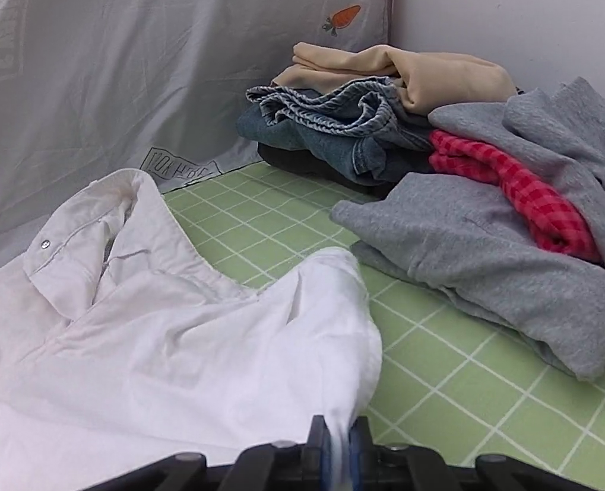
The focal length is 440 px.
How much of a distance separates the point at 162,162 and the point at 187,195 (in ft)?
0.221

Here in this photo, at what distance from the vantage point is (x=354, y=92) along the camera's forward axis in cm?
40.8

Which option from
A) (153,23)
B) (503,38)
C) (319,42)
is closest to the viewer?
(153,23)

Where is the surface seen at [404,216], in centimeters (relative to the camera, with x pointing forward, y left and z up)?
(32.9, -7.6, 2.3)

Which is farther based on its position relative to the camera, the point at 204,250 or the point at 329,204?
the point at 329,204

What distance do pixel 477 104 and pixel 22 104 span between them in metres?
0.518

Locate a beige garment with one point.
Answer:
(443, 82)

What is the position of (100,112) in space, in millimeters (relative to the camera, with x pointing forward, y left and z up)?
(510, 258, 176)

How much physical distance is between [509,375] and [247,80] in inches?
19.94

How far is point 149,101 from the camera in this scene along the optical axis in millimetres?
532

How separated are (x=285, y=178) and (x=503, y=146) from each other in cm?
29.8

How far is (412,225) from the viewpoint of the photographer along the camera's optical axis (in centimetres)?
31.1

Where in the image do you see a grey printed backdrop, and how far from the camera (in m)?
(97, 53), 0.475 m

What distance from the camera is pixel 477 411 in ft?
0.776

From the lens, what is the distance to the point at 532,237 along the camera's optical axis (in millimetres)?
301

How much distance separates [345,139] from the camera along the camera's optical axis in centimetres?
40.3

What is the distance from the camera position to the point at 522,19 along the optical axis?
50.8 cm

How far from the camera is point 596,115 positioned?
362 millimetres

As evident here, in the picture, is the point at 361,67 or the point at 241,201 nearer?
the point at 361,67
